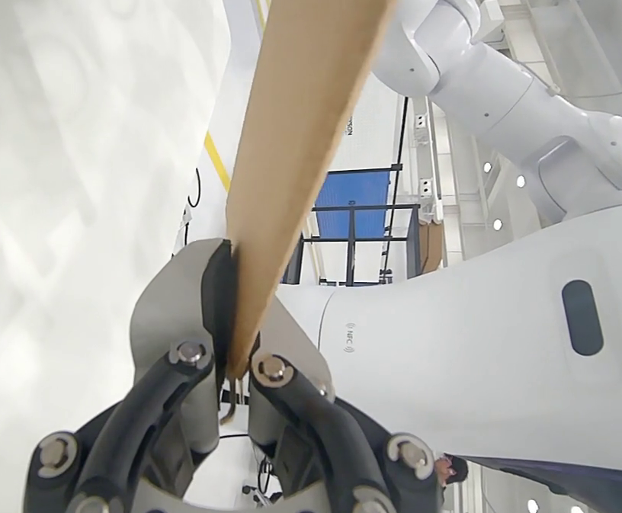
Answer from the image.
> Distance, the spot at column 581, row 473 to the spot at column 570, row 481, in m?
0.026 m
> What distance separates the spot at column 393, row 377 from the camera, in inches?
17.4 in
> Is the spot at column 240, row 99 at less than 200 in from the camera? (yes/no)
yes
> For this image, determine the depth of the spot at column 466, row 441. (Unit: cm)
40.7 cm
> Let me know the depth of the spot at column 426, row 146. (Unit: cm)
505.1 cm
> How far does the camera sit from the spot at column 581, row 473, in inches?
13.4 in
